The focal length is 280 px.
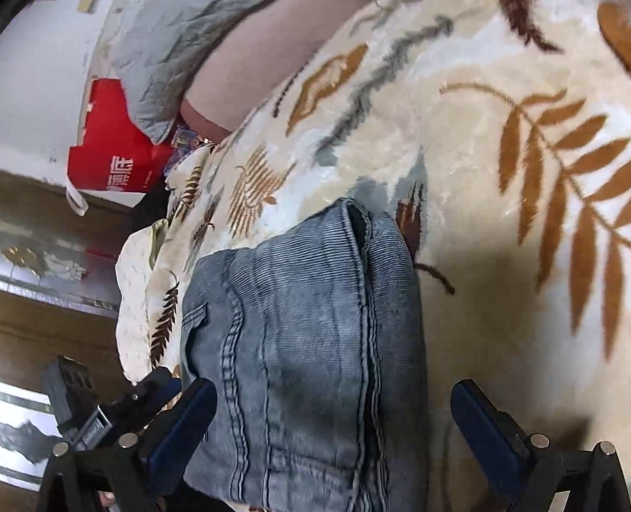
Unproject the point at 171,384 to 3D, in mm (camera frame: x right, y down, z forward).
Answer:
(-122, 102, 193)

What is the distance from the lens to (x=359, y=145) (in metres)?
0.210

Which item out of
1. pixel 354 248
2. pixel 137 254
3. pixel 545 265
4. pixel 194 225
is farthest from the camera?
pixel 137 254

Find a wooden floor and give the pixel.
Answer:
(19,332)

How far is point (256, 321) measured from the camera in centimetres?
16.6

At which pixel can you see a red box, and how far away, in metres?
(111,153), 0.605 metres

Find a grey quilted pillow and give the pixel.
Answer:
(175, 43)

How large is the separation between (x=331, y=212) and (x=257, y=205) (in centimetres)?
19.2

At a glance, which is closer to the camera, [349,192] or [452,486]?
[452,486]

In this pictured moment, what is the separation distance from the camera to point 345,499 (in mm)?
102

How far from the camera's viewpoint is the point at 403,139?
17.1 cm

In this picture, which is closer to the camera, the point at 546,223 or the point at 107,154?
the point at 546,223

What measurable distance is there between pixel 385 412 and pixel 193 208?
1.961ft

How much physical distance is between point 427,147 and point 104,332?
1445 mm

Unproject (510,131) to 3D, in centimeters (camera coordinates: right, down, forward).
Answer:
(9.1, -6.4, 10.2)

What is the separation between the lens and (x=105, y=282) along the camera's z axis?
1.097 m

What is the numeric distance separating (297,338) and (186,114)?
714 millimetres

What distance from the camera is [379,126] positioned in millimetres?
199

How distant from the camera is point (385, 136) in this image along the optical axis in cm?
19.0

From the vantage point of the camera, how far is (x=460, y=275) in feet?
0.376
